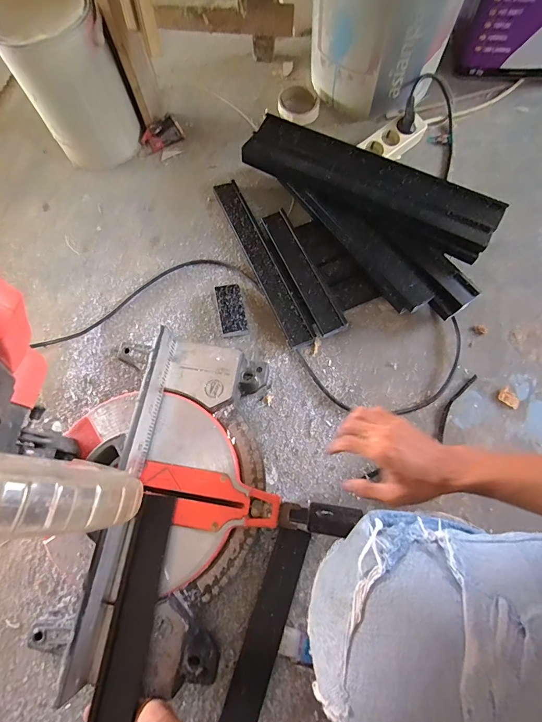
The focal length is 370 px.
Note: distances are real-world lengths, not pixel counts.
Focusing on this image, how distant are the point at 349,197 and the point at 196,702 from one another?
0.78 m

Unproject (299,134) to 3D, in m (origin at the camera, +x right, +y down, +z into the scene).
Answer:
(0.053, -0.415, 0.676)

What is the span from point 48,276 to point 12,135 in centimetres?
36.7

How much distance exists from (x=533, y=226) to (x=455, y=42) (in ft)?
1.57

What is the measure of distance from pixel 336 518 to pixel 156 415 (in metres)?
0.29

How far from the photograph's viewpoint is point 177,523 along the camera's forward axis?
1.579ft

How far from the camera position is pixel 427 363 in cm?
61.5

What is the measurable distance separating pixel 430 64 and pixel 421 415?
69.5cm

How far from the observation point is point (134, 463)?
47.6cm

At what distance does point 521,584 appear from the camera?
220 mm

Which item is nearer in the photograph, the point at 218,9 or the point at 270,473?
the point at 270,473

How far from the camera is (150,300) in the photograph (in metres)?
0.67

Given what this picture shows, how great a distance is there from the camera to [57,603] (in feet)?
1.71

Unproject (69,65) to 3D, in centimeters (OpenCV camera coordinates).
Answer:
(-31.9, -46.8, 58.4)

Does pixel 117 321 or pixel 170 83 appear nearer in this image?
pixel 117 321

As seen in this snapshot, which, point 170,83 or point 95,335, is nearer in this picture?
point 95,335

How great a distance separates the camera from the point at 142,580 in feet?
1.50

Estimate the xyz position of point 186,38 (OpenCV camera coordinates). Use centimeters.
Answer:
(-19.8, -75.8, 86.7)

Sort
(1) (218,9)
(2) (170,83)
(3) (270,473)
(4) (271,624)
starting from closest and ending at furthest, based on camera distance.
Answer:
(4) (271,624) → (3) (270,473) → (1) (218,9) → (2) (170,83)

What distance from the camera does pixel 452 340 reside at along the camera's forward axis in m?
0.62

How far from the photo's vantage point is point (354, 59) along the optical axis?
70.0 cm

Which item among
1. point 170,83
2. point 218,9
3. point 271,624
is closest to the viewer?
point 271,624

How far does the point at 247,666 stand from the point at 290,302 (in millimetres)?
520
